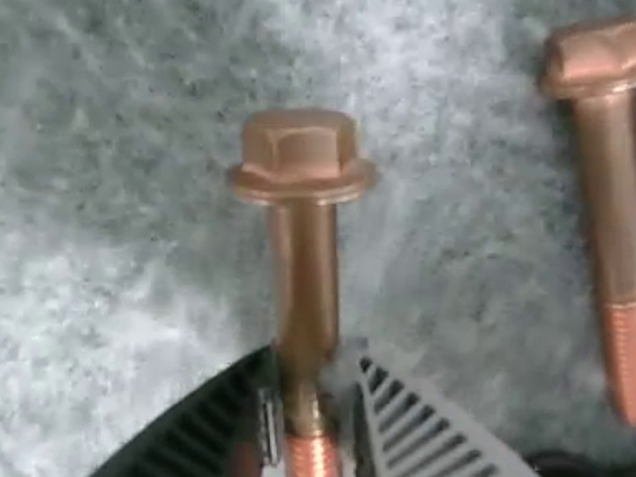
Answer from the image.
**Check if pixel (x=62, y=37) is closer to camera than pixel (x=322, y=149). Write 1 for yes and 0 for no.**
0

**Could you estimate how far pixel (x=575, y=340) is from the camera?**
14.0 centimetres

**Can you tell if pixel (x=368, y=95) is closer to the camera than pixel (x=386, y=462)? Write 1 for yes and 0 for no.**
0

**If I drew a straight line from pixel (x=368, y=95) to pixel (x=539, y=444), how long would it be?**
7.6 centimetres

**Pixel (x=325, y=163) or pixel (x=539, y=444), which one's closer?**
pixel (x=325, y=163)

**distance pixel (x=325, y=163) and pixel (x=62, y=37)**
5.3 centimetres

